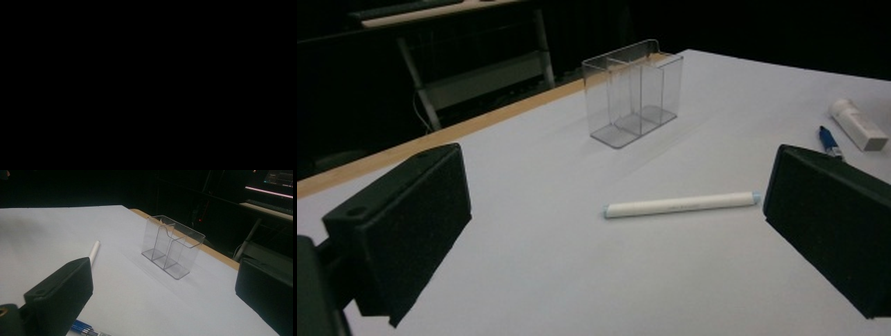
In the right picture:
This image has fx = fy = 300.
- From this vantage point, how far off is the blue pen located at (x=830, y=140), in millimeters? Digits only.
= 342
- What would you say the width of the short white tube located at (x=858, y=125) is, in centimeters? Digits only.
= 2.8
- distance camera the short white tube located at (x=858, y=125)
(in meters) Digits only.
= 0.342
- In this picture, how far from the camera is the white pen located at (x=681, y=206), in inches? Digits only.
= 11.2
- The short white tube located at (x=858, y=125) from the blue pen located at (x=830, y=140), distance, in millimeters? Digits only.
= 36
